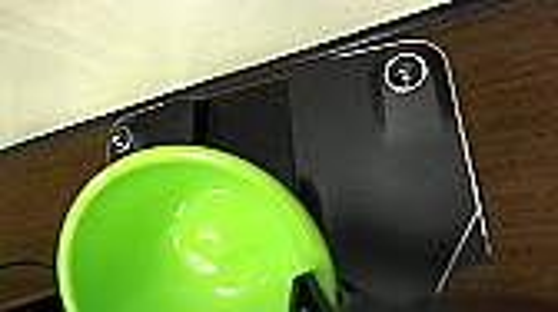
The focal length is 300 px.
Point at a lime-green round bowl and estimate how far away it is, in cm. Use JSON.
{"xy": [190, 237], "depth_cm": 17.6}
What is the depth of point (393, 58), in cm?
41.9
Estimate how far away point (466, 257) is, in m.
0.373
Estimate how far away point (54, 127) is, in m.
1.109
